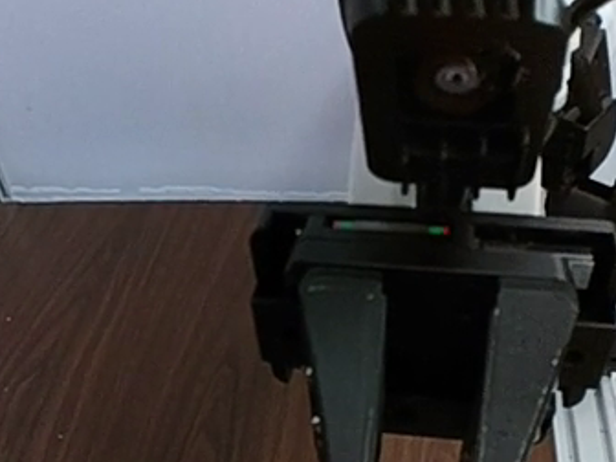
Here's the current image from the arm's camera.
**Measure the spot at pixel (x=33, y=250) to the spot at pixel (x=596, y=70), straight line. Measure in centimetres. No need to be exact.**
Close to 65 cm.

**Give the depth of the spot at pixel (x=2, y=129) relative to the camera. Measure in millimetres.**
Approximately 801 mm.

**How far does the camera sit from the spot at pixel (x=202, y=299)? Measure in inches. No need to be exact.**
It's about 24 in away.

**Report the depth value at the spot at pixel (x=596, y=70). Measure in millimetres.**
About 253 mm.

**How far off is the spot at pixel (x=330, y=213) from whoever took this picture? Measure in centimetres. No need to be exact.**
Depth: 16 cm.

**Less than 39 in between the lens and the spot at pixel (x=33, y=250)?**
Yes.

